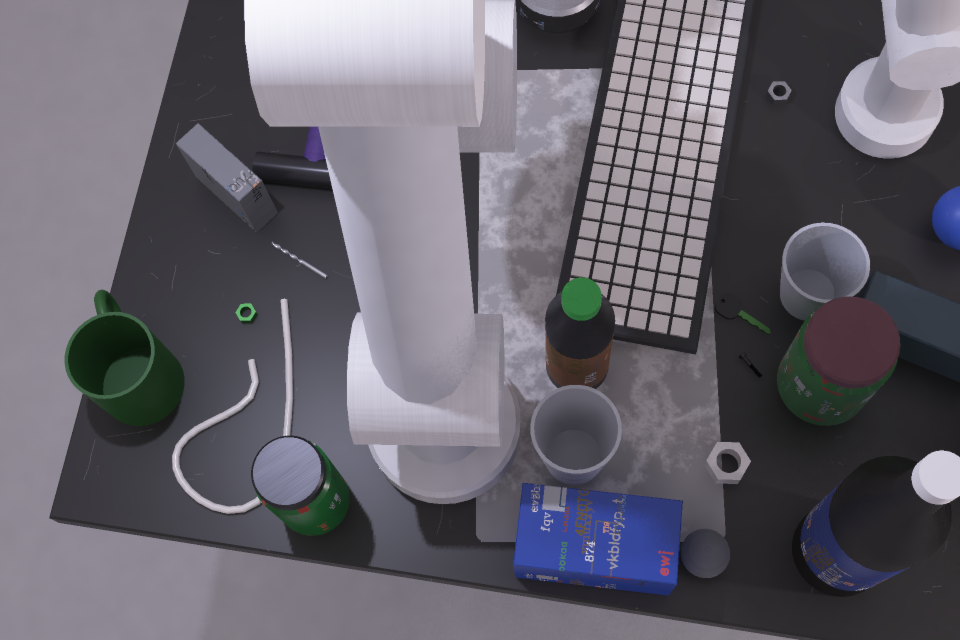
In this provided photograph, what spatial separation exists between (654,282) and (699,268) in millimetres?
42

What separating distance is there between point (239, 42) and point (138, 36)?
120.4cm

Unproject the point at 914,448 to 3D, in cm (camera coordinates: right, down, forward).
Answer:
(36.9, 10.9, 107.6)

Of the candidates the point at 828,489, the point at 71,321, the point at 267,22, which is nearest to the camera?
the point at 267,22

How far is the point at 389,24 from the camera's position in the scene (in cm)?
59.9

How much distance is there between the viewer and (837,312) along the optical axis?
3.244 ft

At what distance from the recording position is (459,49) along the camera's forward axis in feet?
1.969

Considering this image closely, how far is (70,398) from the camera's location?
6.974 ft

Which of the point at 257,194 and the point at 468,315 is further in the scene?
the point at 257,194

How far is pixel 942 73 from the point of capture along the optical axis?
1.030m

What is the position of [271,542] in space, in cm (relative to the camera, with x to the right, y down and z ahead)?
(-17.8, 19.0, 107.9)

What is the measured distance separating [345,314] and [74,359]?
0.236 metres

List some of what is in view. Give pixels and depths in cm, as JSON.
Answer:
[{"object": "mug", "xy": [120, 363], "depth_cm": 113.5}, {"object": "bottle", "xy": [877, 523], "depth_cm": 84.5}]

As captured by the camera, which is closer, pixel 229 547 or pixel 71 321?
pixel 229 547

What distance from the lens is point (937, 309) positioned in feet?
3.476

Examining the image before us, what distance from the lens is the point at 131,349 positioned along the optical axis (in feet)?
3.735

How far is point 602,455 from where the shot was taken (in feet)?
3.498

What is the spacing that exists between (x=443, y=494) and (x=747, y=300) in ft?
1.060
